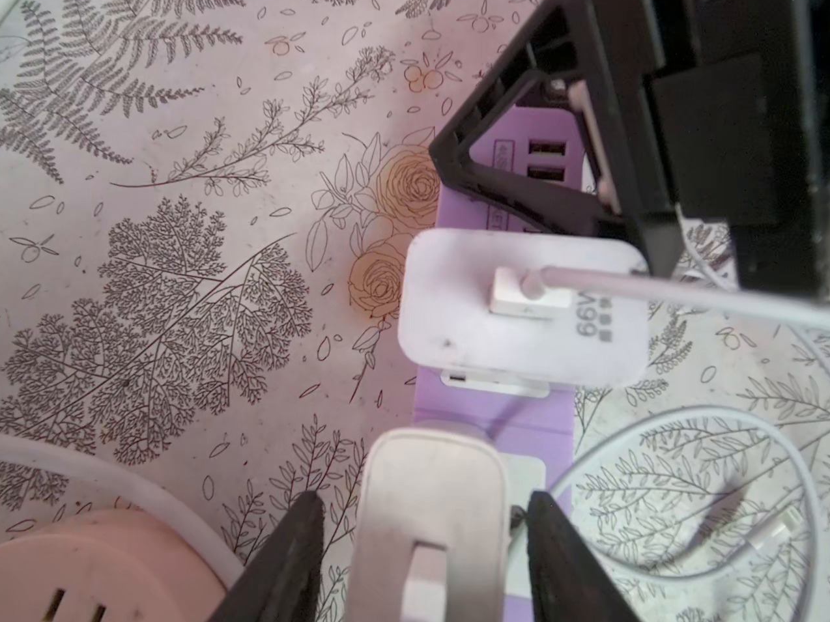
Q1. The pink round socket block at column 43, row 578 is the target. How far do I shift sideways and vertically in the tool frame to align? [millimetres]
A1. left: 106 mm / down: 40 mm

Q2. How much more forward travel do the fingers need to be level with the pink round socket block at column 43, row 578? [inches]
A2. 0.5 in

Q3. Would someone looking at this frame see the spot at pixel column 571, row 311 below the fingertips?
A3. no

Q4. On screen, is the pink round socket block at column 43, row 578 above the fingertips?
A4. no

